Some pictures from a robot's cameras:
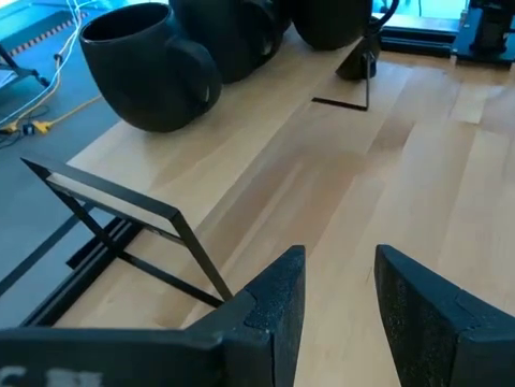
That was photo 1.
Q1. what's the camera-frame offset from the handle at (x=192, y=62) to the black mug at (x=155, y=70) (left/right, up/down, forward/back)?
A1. left by 0.034 m; down by 0.007 m; back by 0.001 m

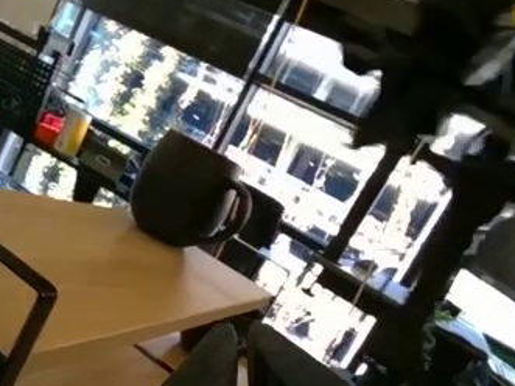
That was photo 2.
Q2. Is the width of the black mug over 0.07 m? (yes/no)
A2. yes

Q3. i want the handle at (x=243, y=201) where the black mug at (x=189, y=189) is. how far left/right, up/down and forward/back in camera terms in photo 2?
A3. left by 0.057 m; up by 0.009 m; back by 0.027 m

